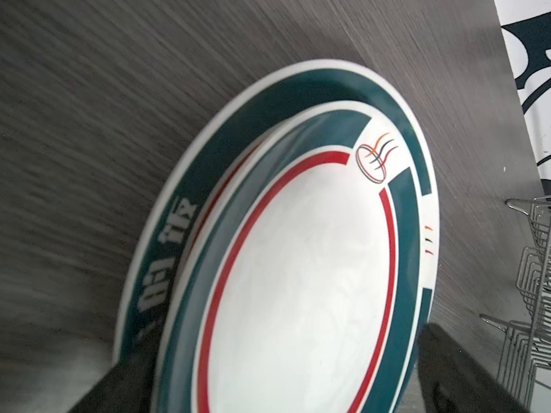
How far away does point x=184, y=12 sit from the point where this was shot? ~0.108m
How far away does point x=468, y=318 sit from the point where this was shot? ~0.344m
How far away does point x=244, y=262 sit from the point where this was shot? ~0.124m
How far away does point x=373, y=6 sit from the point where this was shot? ~0.176m
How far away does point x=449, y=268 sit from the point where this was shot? ~0.295m
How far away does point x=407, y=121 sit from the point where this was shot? ~0.160m
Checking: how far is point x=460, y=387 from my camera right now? ~0.074m
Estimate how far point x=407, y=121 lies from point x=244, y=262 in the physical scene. ~0.111m
